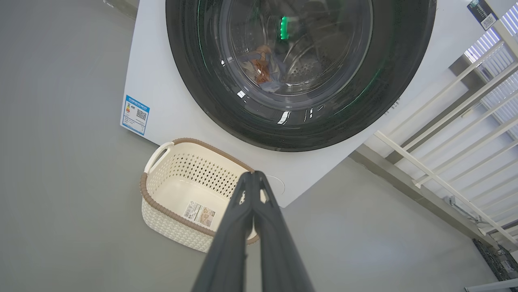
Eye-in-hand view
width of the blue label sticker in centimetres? 7.1 centimeters
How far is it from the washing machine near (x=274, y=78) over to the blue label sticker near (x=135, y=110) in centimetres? 38.4 centimeters
